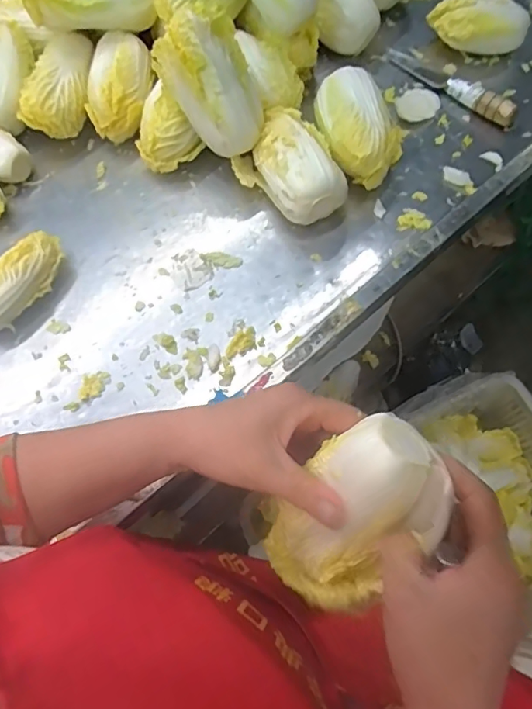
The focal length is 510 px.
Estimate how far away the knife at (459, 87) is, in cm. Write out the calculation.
Opposite edges: (387, 50), (514, 118)
Actual size parallel to the image plane ≈ 17.9 cm
Size in the image = √((514 − 387)² + (118 − 50)²) = 144 px
Depth = focal length × actual size ÷ size in the image = 510 × 17.9 ÷ 144 = 63.4 cm
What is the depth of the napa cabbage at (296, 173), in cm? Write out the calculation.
Opposite edges: (259, 138), (343, 204)
Actual size parallel to the image plane ≈ 12.0 cm
Size in the image = √((343 − 259)² + (204 − 138)²) = 107 px
Depth = focal length × actual size ÷ size in the image = 510 × 12.0 ÷ 107 = 57.2 cm
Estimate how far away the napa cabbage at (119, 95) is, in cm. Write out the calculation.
Opposite edges: (131, 33), (102, 138)
Actual size parallel to the image plane ≈ 13.3 cm
Size in the image = √((131 − 102)² + (138 − 33)²) = 109 px
Depth = focal length × actual size ÷ size in the image = 510 × 13.3 ÷ 109 = 62.2 cm
